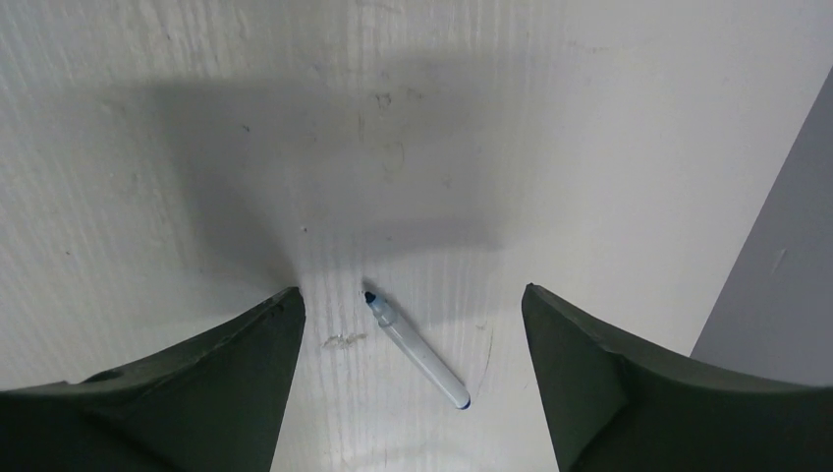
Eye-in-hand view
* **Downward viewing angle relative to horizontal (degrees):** 56
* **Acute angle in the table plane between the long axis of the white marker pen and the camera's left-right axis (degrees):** 60
